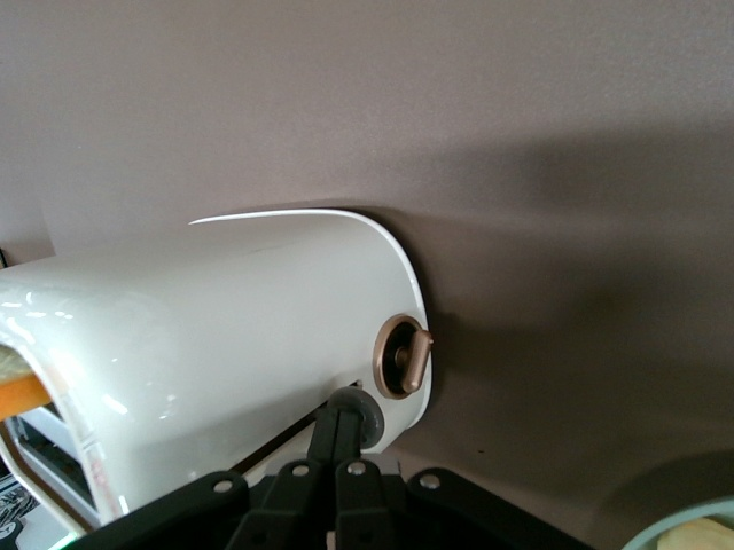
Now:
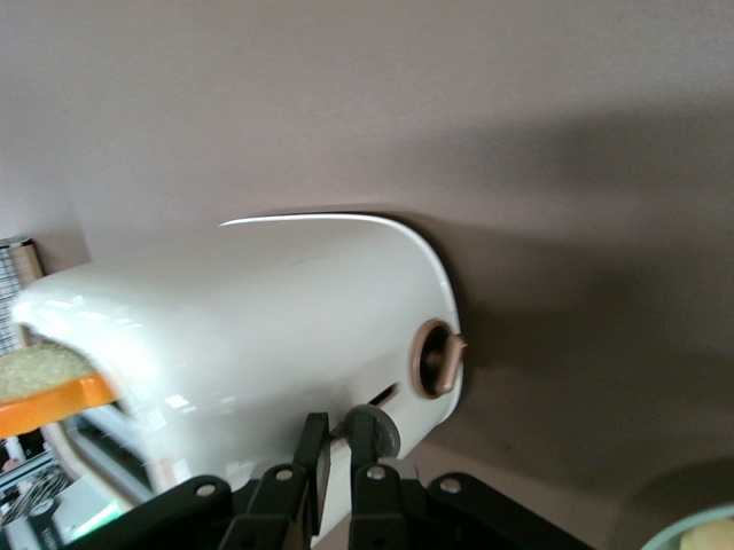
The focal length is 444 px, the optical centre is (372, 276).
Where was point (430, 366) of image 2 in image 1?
[397, 363]
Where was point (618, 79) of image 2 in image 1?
[582, 64]
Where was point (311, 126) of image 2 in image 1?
[278, 121]
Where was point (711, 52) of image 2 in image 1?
[672, 34]
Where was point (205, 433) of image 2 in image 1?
[145, 433]
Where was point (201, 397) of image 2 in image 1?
[141, 395]
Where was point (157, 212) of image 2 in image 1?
[125, 215]
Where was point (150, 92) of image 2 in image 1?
[116, 90]
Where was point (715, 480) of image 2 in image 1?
[689, 476]
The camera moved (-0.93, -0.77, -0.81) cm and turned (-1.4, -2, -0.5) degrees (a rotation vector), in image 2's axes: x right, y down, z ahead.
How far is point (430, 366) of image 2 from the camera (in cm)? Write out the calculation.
In image 1: (397, 363)
Lens distortion: small
Without the rotation = (397, 363) rotated by (1.4, 2, 0.5) degrees = (412, 352)
Shift in x = 412 − 430 = -18 px
Pixels from centre = 412 − 372 = 40 px
Depth = (focal length × move right − pixels from centre × move ahead) ÷ shift = (444 × (-0.93) − 40 × (-0.81)) ÷ (-18) = (-412.92 − (-32.4)) ÷ (-18) = -380.52 ÷ (-18) = 21.1 cm
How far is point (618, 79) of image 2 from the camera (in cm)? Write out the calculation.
In image 1: (582, 64)
Lens distortion: small
Without the rotation = (582, 64) rotated by (1.4, 2, 0.5) degrees = (606, 49)
Shift in y = 49 − 79 = -30 px
Pixels from centre = 49 − 276 = -227 px
Depth = (focal length × move down − pixels from centre × move ahead) ÷ shift = (444 × (-0.77) − (-227) × (-0.81)) ÷ (-30) = (-341.88 − 183.87) ÷ (-30) = -525.75 ÷ (-30) = 17.5 cm
